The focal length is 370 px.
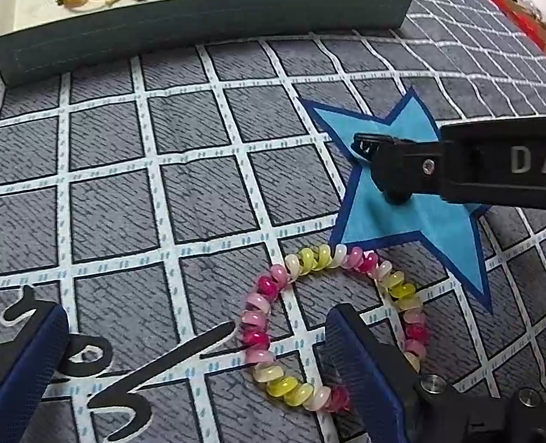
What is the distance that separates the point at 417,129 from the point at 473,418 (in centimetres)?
16.5

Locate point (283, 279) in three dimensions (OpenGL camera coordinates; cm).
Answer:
(0.4, -2.0, -13.0)

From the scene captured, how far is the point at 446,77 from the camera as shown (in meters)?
0.237

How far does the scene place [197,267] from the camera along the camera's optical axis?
13.1 cm

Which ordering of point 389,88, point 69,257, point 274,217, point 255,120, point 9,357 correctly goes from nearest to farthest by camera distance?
1. point 9,357
2. point 69,257
3. point 274,217
4. point 255,120
5. point 389,88

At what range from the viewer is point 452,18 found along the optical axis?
1.027 ft

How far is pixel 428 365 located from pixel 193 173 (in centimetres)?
12.4

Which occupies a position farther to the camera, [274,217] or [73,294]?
[274,217]

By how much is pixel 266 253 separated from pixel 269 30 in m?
0.148

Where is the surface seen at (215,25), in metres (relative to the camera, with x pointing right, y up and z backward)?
(-0.028, 0.111, -0.189)

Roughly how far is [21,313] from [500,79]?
0.367m

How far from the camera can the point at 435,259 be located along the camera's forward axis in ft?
0.514

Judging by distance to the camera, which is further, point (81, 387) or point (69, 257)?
point (69, 257)

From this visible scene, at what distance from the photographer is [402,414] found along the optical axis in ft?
0.234

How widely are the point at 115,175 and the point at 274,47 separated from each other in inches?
4.97

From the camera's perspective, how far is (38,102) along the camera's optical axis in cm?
15.3

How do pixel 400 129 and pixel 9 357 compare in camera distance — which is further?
pixel 400 129

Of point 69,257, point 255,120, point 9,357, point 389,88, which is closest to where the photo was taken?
point 9,357

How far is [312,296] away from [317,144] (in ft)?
0.242

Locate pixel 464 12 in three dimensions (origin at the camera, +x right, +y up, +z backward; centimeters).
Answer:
(23.2, 22.7, -33.5)

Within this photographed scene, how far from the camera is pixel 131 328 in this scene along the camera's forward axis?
115 millimetres

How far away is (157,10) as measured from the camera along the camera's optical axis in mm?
162

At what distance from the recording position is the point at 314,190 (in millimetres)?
159
